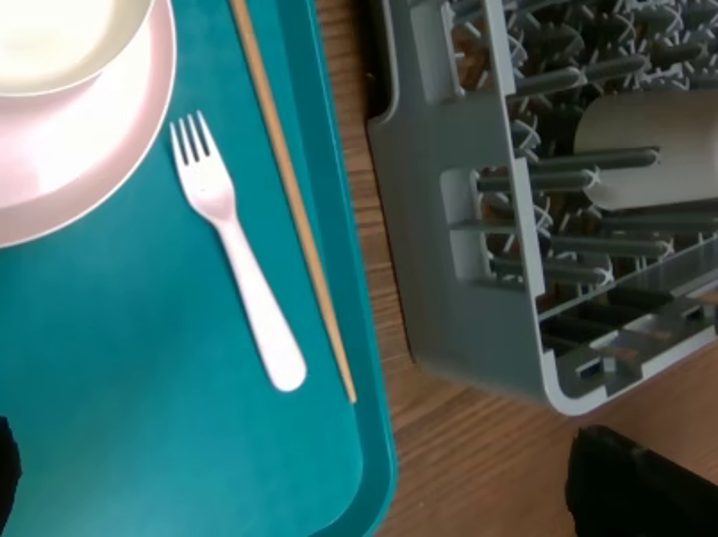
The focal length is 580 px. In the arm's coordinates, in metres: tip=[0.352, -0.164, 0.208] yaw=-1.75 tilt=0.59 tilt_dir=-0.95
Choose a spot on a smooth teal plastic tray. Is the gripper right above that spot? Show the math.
Smooth teal plastic tray: at (72, 332)
Going straight down, the gripper lands at: (109, 292)
Gap right in the image ≈ -0.017 m
Gap up in the image ≈ -0.018 m
Image right, in the arm's axes = (cos(yaw), sin(yaw)) = (cos(-1.75), sin(-1.75)) = (-0.178, -0.984)
Image up, in the arm's axes = (-sin(yaw), cos(yaw)) = (0.984, -0.178)
Move = gap right × image right + gap up × image up = -0.017 × (-0.178, -0.984) + (-0.018) × (0.984, -0.178) = (-0.015, 0.020) m
New position = tip + move = (0.352, -0.164) + (-0.015, 0.020) = (0.337, -0.144) m
Length of the move = √((-0.015)² + 0.020²) = 0.025 m
Lined up (within 0.02 m)? 0.025 ≥ 0.02, so no
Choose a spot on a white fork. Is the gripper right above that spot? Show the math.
White fork: at (208, 186)
Going straight down, the gripper lands at: (109, 292)
Gap right in the image ≈ 0.048 m
Gap up in the image ≈ 0.053 m
Image right, in the arm's axes = (cos(yaw), sin(yaw)) = (cos(-1.75), sin(-1.75)) = (-0.178, -0.984)
Image up, in the arm's axes = (-sin(yaw), cos(yaw)) = (0.984, -0.178)
Move = gap right × image right + gap up × image up = 0.048 × (-0.178, -0.984) + 0.053 × (0.984, -0.178) = (0.044, -0.057) m
New position = tip + move = (0.352, -0.164) + (0.044, -0.057) = (0.396, -0.221) m
Length of the move = √(0.044² + (-0.057)²) = 0.072 m
Lined up (within 0.02 m)? 0.072 ≥ 0.02, so no
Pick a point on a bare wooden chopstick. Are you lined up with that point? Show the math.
Bare wooden chopstick: at (240, 6)
Going straight down, the gripper lands at: (109, 292)
Gap right in the image ≈ 0.065 m
Gap up in the image ≈ 0.148 m
Image right, in the arm's axes = (cos(yaw), sin(yaw)) = (cos(-1.75), sin(-1.75)) = (-0.178, -0.984)
Image up, in the arm's axes = (-sin(yaw), cos(yaw)) = (0.984, -0.178)
Move = gap right × image right + gap up × image up = 0.065 × (-0.178, -0.984) + 0.148 × (0.984, -0.178) = (0.134, -0.090) m
New position = tip + move = (0.352, -0.164) + (0.134, -0.090) = (0.486, -0.254) m
Length of the move = √(0.134² + (-0.090)²) = 0.161 m
Lined up (within 0.02 m)? 0.161 ≥ 0.02, so no
